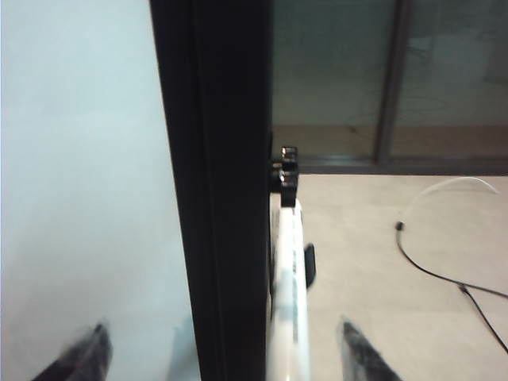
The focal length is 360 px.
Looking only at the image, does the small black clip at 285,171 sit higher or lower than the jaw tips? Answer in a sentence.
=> The small black clip at 285,171 is higher in the image.
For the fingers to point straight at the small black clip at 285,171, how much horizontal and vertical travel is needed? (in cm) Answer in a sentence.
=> The gripper is lined up with the small black clip at 285,171 once it moves 1.8 centimeters right and 1.5 centimeters up.
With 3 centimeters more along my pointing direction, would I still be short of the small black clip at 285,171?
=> yes
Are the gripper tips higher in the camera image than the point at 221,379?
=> Yes.
